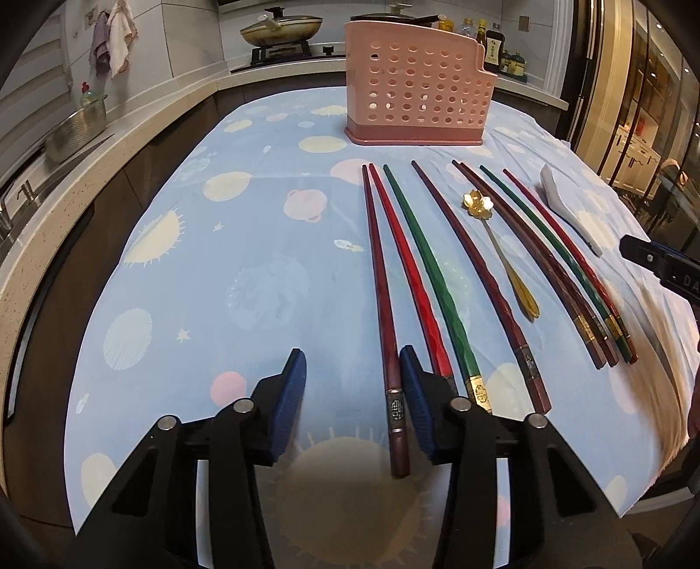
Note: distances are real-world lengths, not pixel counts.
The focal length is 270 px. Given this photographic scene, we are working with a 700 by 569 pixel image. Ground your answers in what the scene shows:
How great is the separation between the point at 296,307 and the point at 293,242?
0.052 meters

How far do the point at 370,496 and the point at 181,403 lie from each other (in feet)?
0.329

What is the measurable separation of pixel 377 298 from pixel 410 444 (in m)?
0.078

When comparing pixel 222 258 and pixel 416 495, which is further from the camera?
pixel 222 258

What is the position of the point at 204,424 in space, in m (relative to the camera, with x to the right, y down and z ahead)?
(-0.048, 0.046, 0.071)

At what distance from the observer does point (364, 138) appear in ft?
0.890

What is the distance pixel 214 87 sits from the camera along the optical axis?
553 mm

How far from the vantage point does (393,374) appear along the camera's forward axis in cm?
11.8

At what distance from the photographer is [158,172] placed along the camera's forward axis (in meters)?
0.389

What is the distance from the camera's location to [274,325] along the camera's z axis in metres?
0.137

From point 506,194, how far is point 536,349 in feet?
0.535

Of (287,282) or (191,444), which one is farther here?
(287,282)

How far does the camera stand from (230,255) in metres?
0.169

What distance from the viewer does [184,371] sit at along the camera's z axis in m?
0.118

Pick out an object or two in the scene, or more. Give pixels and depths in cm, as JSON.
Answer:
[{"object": "outermost dark red chopstick", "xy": [383, 314], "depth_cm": 14.0}, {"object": "tablecloth", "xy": [262, 271], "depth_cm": 16.0}]

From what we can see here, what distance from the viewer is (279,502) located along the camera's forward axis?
3.24 inches

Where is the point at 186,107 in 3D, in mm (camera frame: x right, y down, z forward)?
(-376, -404, 433)

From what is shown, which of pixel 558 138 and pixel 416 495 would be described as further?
pixel 558 138
